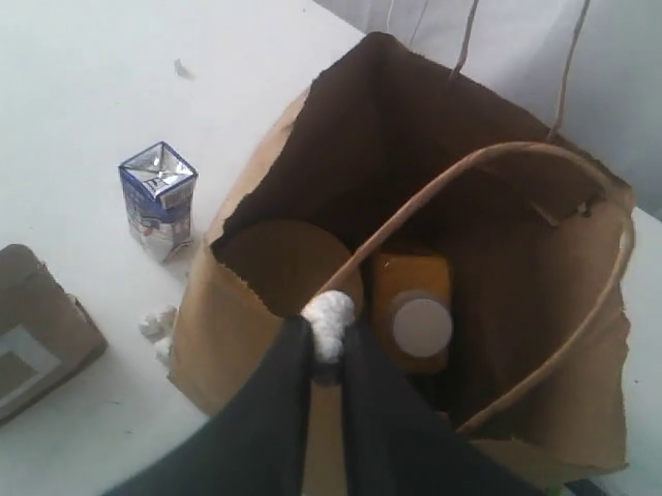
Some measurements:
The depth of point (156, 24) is 618 millimetres.
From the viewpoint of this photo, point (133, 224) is 447 millimetres away.
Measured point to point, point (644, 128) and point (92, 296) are 624 millimetres apart.
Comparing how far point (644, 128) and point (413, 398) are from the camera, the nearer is point (413, 398).
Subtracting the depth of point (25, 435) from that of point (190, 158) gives 142 millimetres.
